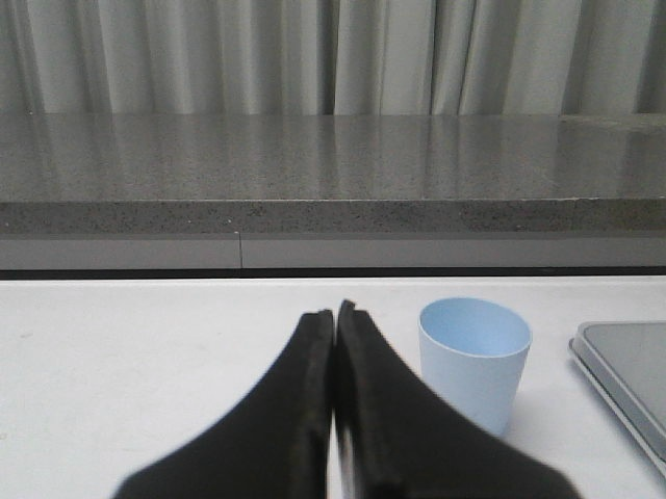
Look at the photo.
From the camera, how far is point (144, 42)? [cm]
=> Looks like 109.4 centimeters.
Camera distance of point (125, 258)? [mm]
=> Estimated at 592 millimeters.
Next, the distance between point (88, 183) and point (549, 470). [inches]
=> They're about 25.5 inches apart.
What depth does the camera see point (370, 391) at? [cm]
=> Depth: 8.3 centimeters.
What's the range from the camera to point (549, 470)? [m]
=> Estimated at 0.061 meters.
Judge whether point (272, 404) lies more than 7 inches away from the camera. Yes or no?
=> No.
